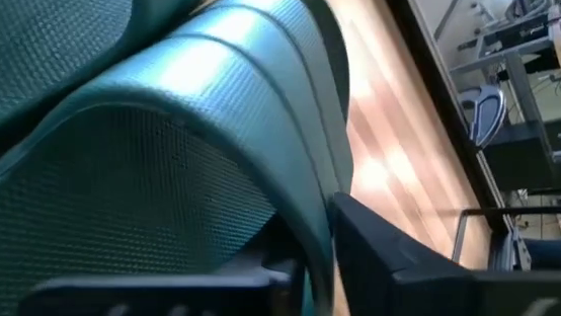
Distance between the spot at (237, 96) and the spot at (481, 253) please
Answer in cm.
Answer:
40.1 centimeters
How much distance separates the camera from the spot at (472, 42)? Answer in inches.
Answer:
135.3 inches
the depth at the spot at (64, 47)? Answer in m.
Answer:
0.099 meters
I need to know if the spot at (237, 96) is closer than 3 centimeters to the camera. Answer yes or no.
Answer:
no
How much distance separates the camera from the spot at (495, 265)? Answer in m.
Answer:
0.377 meters
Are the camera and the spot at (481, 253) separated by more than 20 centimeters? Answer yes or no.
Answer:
yes
